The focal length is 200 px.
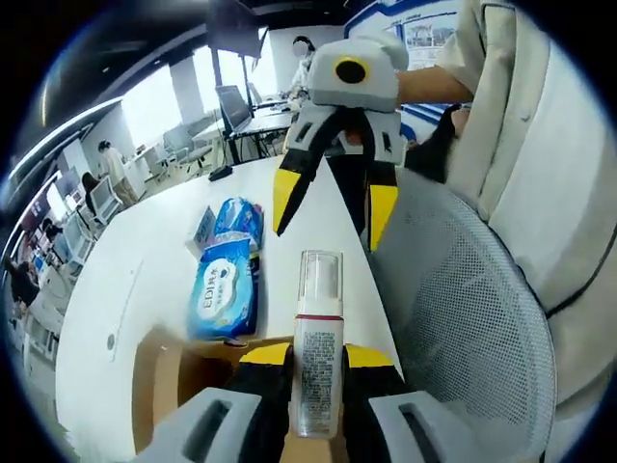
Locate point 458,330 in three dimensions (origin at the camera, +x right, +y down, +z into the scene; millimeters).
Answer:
(174, 98, 194)

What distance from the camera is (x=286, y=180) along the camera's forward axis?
143mm

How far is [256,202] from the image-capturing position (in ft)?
1.67

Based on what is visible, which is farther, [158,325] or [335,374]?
[158,325]

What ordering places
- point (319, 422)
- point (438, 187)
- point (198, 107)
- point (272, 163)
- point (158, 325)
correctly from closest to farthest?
point (319, 422)
point (438, 187)
point (158, 325)
point (272, 163)
point (198, 107)

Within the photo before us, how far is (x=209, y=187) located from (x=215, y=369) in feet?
2.01

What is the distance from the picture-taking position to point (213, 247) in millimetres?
344

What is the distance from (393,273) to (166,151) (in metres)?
4.29

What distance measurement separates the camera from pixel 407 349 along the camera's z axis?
26.3 centimetres

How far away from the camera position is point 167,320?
0.29 metres

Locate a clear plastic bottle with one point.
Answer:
(318,342)

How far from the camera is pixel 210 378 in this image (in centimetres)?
19.7

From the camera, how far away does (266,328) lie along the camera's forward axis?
28.2cm

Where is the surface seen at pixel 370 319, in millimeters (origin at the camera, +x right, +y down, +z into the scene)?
(77, 99, 277)

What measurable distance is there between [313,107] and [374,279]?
0.27m

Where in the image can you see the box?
[159, 371]

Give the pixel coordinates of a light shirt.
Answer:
(540, 145)

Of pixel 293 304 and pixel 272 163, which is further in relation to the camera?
pixel 272 163

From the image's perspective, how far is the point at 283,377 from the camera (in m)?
0.07

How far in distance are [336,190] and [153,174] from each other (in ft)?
13.87
